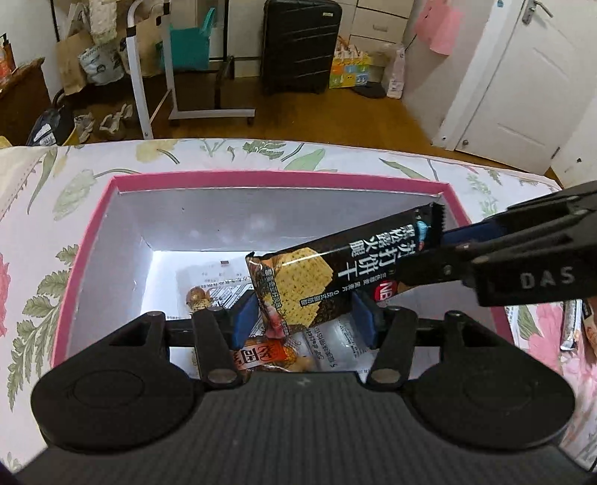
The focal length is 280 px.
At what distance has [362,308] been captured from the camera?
4.86 inches

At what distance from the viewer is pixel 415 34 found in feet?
3.93

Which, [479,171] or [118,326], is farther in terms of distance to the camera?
[479,171]

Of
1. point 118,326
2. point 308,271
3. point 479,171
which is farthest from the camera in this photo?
point 479,171

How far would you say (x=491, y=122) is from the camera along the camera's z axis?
1.09m

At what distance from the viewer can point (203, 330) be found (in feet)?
0.28

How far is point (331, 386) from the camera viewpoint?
55mm

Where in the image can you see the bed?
[34, 224]

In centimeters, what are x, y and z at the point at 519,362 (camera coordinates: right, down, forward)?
(5.9, 3.6, 5.1)

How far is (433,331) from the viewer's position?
89 mm

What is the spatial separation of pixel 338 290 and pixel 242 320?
6.1 centimetres

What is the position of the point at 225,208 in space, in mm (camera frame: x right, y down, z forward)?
(-62, -18, 222)

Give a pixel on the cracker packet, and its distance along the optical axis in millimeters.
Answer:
(299,284), 146 millimeters

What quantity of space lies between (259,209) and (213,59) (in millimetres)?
1383

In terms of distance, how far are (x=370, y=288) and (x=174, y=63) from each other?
4.172 feet

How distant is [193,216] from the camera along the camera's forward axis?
226 mm

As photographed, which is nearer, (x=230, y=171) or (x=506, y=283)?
(x=506, y=283)

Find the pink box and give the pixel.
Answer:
(90, 239)

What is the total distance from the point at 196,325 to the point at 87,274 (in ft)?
0.40

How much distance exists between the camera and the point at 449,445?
35 mm
